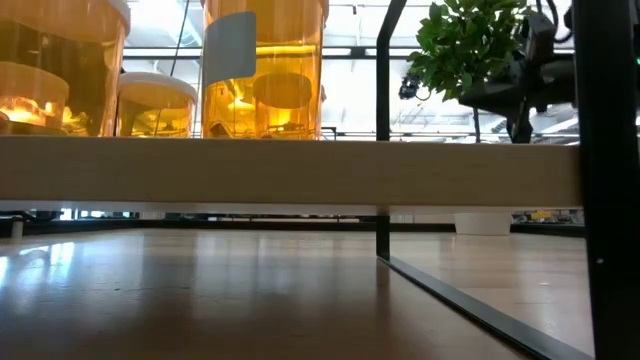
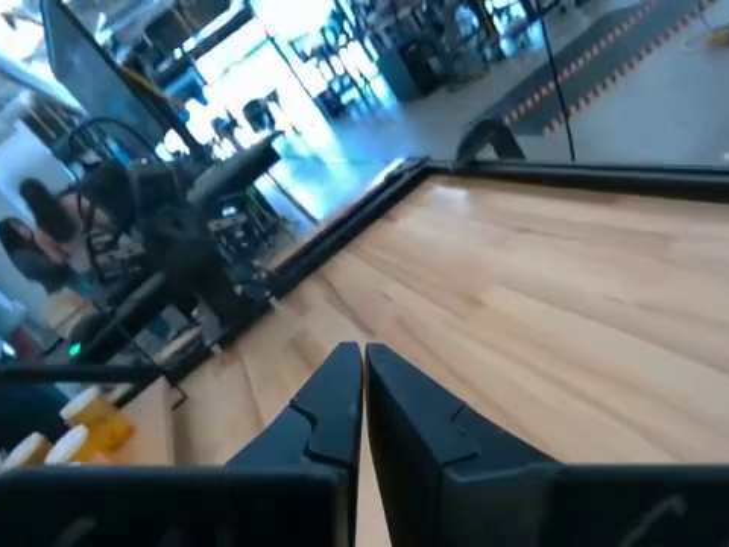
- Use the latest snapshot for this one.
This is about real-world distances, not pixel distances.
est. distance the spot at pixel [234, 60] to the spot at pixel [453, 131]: 218 centimetres.
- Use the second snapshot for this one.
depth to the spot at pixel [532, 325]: 39 centimetres.
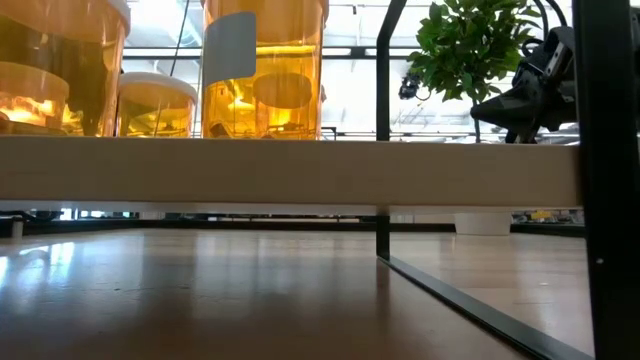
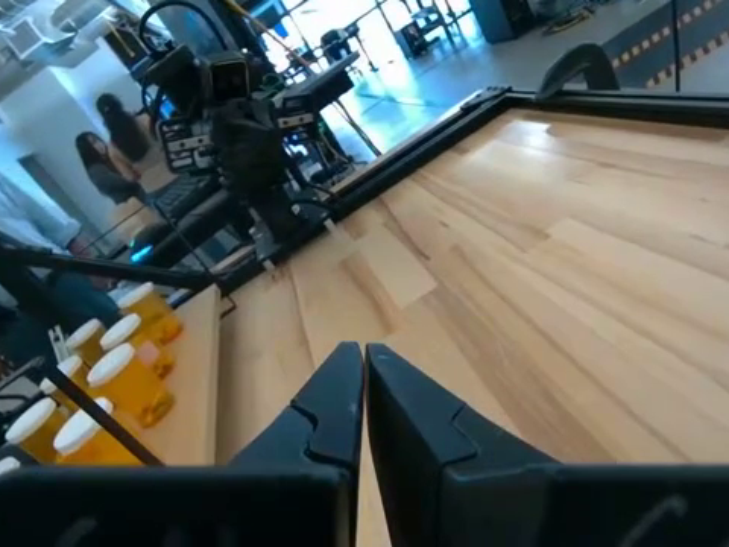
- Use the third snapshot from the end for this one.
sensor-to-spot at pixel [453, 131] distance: 332 centimetres.
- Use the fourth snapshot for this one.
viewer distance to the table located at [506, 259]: 43 centimetres.
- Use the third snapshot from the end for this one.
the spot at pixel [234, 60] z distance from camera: 426 centimetres.
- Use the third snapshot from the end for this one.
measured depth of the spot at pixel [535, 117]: 310 centimetres.
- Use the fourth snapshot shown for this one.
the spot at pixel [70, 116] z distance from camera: 384 centimetres.
